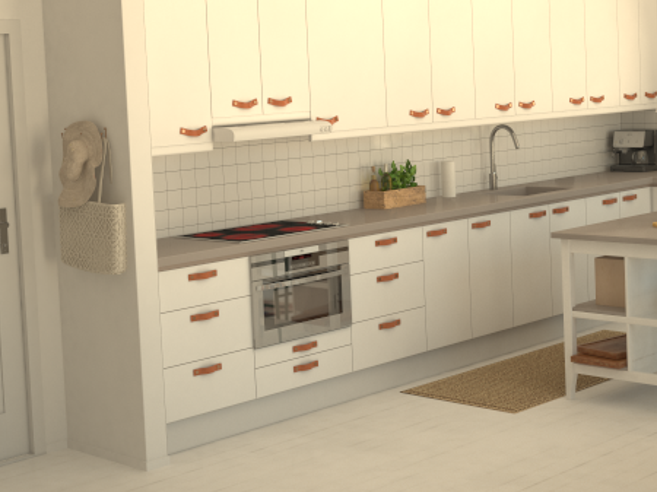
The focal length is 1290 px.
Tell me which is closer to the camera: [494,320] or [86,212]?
[86,212]

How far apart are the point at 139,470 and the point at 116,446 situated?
0.67 ft

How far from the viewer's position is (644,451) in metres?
5.80

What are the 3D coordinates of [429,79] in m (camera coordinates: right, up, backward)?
(0.59, 0.96, -7.46)

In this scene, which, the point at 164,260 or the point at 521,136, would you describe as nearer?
the point at 164,260

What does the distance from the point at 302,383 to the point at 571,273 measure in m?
1.47

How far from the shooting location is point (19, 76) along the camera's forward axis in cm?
586

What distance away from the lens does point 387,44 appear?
7.18 m

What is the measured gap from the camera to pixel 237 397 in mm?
6216

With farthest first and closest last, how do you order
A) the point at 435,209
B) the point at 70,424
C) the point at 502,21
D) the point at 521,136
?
the point at 521,136, the point at 502,21, the point at 435,209, the point at 70,424

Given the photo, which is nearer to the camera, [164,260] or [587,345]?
[164,260]

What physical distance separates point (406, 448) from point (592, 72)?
145 inches

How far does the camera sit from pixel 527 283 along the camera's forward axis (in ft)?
25.8

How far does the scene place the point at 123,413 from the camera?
586 centimetres

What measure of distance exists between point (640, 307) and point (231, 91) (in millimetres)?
2291

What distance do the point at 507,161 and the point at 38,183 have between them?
143 inches

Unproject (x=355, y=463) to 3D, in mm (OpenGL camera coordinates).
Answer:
(117, -955, -5783)

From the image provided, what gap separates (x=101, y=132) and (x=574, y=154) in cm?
439

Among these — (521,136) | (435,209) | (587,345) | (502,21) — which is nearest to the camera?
(587,345)

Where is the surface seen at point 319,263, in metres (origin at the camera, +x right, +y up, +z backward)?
(-0.05, -0.09, -6.55)

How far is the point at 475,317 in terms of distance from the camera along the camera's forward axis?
7516 mm

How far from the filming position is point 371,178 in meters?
7.52

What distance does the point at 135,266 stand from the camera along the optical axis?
223 inches
